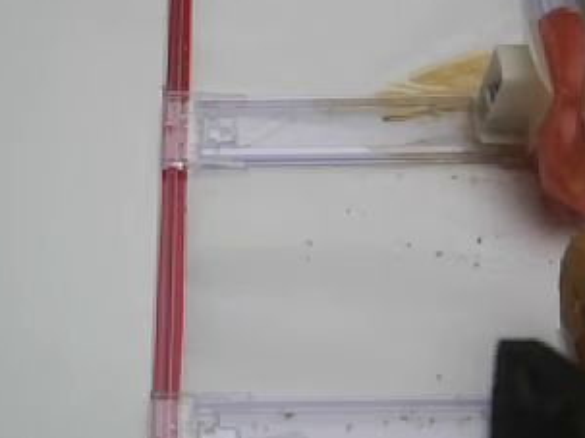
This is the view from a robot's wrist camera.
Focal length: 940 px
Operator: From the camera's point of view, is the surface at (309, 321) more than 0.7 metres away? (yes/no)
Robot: No.
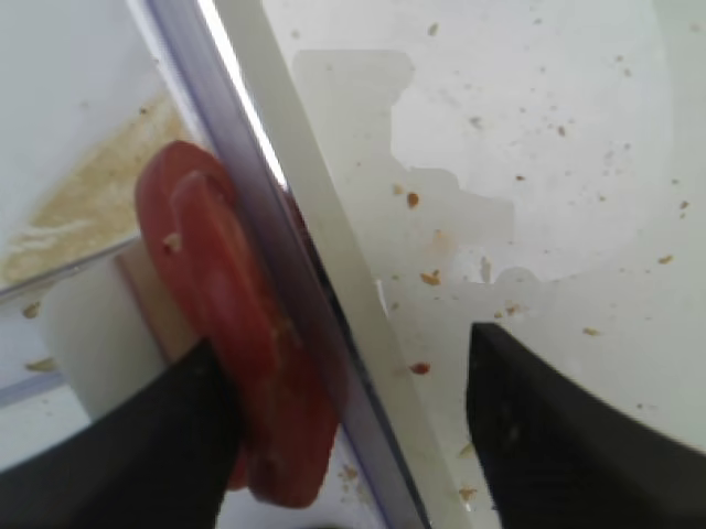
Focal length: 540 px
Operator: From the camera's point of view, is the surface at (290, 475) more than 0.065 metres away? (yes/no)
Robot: Yes.
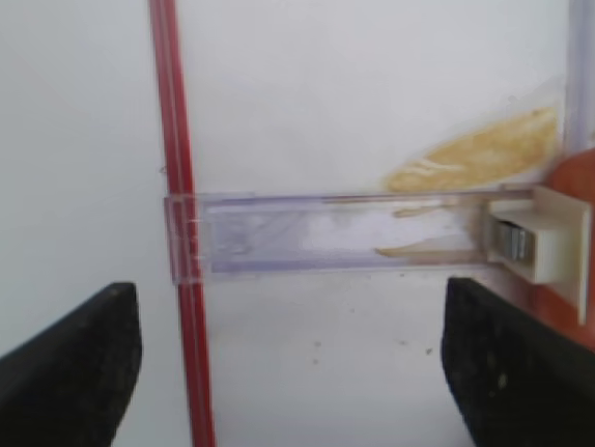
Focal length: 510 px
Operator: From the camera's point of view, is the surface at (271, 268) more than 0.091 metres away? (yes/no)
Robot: Yes.
